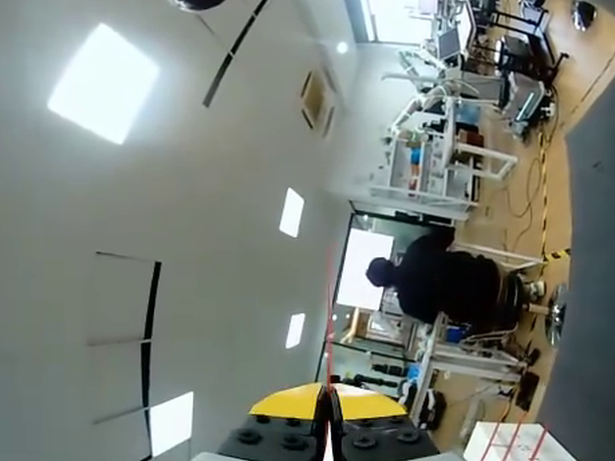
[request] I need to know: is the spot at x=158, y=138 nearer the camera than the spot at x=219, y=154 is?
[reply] Yep.
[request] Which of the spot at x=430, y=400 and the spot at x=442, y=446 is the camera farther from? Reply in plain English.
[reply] As for the spot at x=430, y=400 and the spot at x=442, y=446, the farther away is the spot at x=430, y=400.
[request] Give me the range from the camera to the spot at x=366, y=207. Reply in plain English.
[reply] The z-distance from the camera to the spot at x=366, y=207 is 5.80 m.
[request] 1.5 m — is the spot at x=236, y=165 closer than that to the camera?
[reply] Nope.
